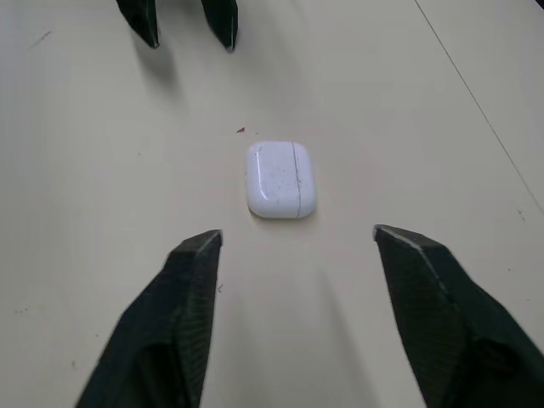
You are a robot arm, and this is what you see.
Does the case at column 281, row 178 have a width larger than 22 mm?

yep

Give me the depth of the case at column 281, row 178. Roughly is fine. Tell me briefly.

It's 209 mm away.

